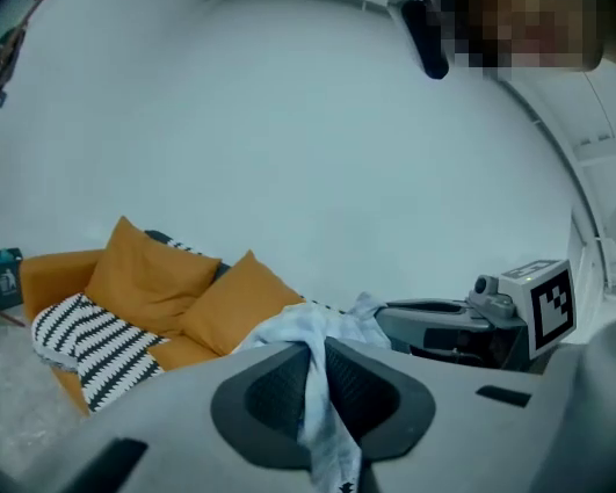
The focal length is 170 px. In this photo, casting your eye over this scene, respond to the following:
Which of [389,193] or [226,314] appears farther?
[389,193]

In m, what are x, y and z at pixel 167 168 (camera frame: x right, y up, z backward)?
(-0.736, 0.413, -0.742)

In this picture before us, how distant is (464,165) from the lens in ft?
2.401

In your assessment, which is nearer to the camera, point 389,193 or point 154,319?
point 154,319

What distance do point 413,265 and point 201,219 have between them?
1.042 metres

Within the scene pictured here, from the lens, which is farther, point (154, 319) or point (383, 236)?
point (383, 236)

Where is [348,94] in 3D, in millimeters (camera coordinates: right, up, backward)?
(202, 774, -720)

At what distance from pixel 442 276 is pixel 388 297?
331mm

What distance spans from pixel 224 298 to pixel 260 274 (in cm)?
15.8

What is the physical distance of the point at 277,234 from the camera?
0.763 meters

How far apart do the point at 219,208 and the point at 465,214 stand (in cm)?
125.7

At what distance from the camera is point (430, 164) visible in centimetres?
73.7

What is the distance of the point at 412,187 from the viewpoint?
74.6cm

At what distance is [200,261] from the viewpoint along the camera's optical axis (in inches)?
25.21

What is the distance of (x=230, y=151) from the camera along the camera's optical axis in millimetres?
744

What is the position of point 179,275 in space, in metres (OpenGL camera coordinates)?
(-0.486, -0.107, -0.573)

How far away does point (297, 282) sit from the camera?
2.540 feet

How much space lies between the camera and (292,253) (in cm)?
76.8

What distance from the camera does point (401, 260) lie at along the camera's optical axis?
2.529 ft

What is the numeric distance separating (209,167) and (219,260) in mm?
457

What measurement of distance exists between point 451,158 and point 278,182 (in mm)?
922
